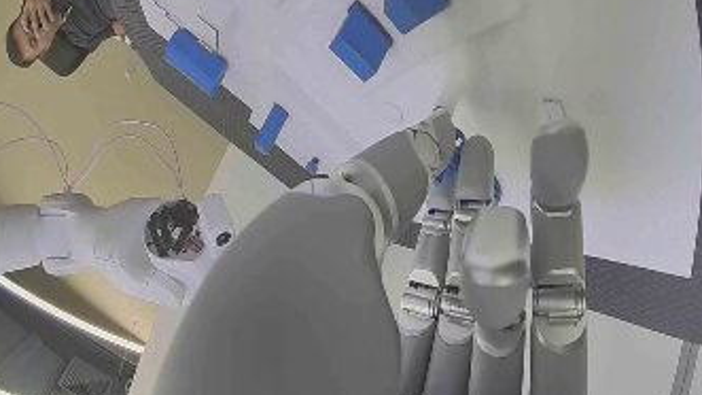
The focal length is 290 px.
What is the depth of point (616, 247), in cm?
14.8
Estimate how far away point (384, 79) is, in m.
0.145
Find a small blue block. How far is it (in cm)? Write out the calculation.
Pixel: (361, 41)
Endpoints: (343, 23), (381, 61)
Size in the image = sqrt((381 - 343)**2 + (61 - 23)**2) = 54 px
Physical size ~ 2.0 cm
Distance = focal length * physical size / size in the image = 290 * 2.0 / 54 = 10.7 cm
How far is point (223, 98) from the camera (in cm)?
37.8
